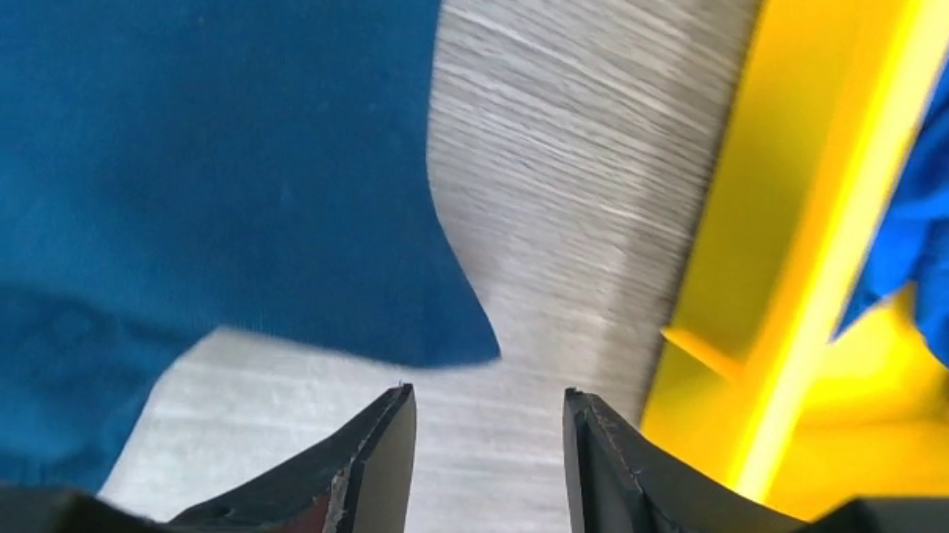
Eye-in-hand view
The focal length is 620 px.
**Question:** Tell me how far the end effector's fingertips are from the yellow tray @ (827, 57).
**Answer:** 0.122 m

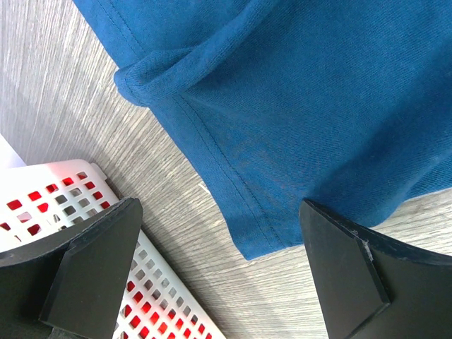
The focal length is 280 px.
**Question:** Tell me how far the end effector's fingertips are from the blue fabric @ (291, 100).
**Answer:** 0.065 m

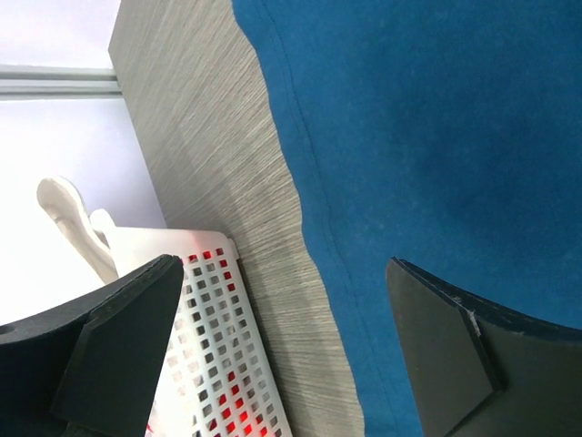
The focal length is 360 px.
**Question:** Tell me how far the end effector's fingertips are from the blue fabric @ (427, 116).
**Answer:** 0.094 m

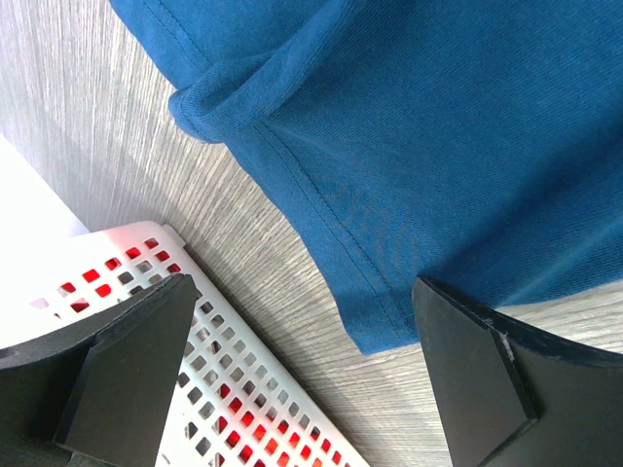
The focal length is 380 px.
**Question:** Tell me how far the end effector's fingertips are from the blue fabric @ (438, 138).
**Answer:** 0.072 m

